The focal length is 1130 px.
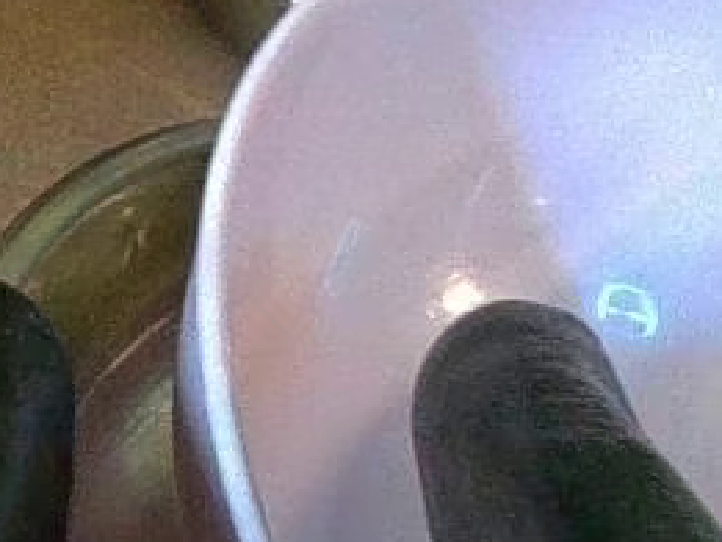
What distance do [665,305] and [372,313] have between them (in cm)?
5.2

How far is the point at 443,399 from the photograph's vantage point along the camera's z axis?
0.10m

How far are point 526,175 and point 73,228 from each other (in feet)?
0.22

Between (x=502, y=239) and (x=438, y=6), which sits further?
(x=502, y=239)

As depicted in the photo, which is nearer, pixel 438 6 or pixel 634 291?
pixel 438 6

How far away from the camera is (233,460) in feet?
0.27

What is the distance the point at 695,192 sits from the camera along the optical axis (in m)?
0.18

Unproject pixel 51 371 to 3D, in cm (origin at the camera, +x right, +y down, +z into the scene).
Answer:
(-2.6, 0.8, 9.0)

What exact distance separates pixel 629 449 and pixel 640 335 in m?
0.10

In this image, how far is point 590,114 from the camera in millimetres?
171

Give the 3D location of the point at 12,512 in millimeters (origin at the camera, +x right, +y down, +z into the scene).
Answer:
(-23, 16, 70)

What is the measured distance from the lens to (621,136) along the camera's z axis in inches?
6.83

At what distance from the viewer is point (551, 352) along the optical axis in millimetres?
100

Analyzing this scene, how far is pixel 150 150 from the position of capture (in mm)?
152

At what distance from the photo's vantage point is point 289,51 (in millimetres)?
121

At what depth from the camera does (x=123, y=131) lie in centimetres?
20.2

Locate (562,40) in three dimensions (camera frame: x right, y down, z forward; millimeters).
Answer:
(27, -32, 164)

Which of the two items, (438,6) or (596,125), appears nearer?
(438,6)

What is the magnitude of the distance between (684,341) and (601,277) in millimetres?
17

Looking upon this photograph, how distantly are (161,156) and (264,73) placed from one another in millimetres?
42
